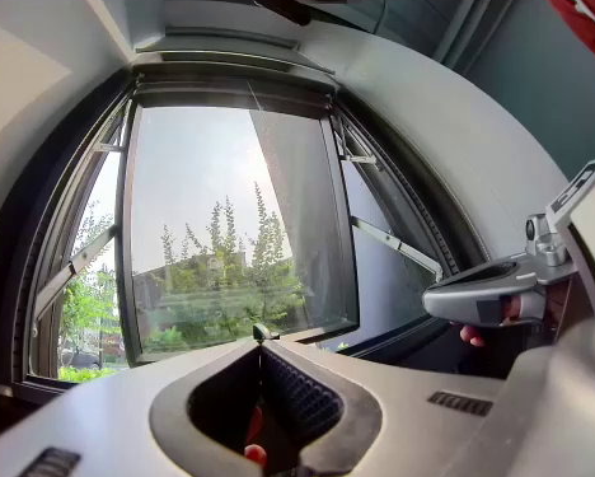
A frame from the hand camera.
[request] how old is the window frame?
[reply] Can't tell its age from the photo.
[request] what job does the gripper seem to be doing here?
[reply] Opening or closing a window
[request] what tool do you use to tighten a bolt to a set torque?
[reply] A torque wrench
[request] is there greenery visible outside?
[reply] Yes, there is.
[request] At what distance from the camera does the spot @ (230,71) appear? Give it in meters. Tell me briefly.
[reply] Somewhere near 0.466 m.
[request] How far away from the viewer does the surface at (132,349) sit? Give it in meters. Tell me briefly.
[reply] 0.331 m.
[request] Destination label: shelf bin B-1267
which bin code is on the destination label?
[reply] The destination label says bin B-1267.
